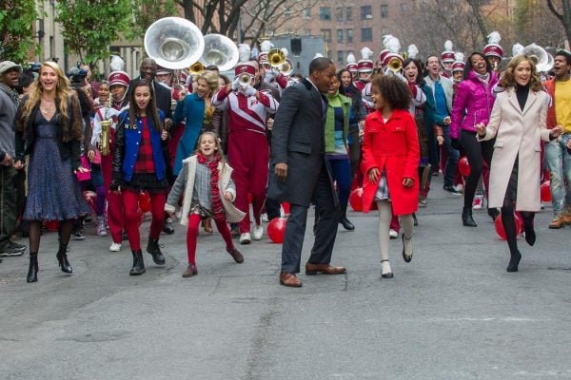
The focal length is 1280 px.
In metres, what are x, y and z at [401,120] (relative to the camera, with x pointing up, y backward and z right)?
(0.58, -10.56, 0.96)

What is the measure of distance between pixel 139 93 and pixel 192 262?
1570 millimetres

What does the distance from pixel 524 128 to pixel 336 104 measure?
201 cm

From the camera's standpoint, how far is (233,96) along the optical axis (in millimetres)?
13656

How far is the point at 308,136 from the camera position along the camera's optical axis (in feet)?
33.6

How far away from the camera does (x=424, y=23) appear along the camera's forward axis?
7556 centimetres

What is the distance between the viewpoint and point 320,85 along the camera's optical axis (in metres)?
10.4

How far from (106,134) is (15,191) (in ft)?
4.36

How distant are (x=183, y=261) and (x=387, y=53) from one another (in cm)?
600

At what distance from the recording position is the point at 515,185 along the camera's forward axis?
35.7ft

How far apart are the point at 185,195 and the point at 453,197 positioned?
8.42 m

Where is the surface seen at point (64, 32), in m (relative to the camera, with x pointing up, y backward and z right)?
(2.96, -24.05, -4.16)

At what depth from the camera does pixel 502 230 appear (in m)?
13.0

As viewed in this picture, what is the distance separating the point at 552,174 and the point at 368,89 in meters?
2.63

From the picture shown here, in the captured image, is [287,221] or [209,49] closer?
[287,221]

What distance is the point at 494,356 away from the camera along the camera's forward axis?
7.18 meters

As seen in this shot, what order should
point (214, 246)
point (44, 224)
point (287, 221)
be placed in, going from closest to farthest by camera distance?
point (287, 221)
point (214, 246)
point (44, 224)

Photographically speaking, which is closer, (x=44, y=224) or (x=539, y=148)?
(x=539, y=148)

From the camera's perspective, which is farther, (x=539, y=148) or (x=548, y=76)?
(x=548, y=76)

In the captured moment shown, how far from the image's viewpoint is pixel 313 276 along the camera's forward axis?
10.7 m

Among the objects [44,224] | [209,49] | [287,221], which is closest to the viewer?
[287,221]

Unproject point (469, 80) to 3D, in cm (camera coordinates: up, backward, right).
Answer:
(124, -1441, 208)

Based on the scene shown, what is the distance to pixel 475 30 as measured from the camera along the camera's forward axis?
229 ft
